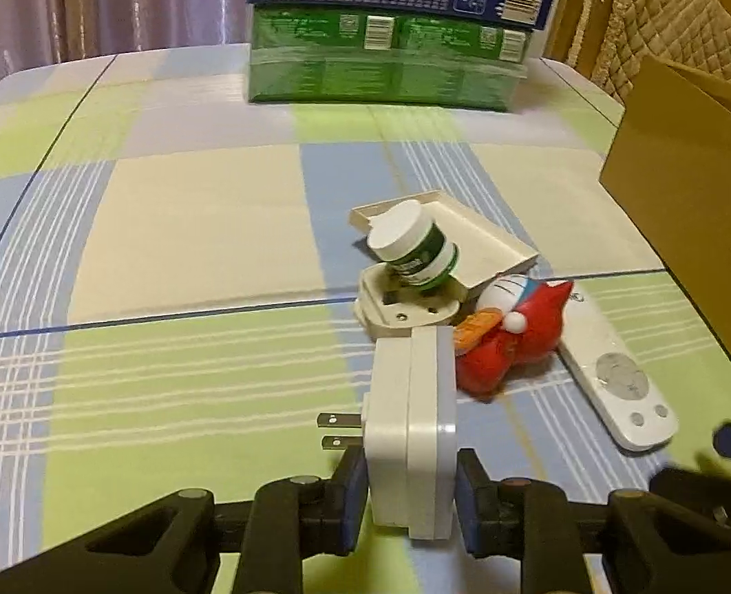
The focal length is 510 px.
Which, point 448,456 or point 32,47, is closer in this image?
point 448,456

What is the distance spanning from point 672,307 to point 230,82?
0.45 meters

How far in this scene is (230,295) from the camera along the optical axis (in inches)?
10.73

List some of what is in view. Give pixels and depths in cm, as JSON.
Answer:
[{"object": "cream socket block", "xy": [405, 314], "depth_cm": 25.3}, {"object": "small white-capped green jar", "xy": [416, 245], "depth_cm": 23.0}, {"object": "white square plastic plug adapter", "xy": [409, 431], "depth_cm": 13.4}, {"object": "desk", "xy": [151, 241], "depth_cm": 29.8}, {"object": "shallow cream tray", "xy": [481, 241], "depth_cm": 32.7}]

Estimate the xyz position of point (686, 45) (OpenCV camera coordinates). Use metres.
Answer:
(0.500, -0.420, 0.636)

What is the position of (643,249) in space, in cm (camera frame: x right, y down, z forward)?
(21.3, -4.0, 35.5)

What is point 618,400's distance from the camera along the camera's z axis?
0.23 meters

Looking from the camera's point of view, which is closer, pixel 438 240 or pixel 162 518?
pixel 162 518

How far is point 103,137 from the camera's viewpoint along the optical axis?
1.269 feet

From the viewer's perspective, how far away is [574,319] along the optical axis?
267 millimetres

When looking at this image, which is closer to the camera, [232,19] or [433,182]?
[433,182]

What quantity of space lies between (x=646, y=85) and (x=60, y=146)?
0.48 metres

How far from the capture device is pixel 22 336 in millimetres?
235

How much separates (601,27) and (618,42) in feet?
0.10

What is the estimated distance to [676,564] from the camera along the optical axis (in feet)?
0.19

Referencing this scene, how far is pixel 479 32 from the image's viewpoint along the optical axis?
0.43m

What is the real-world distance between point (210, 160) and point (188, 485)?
0.26 metres

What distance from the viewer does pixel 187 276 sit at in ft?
0.92
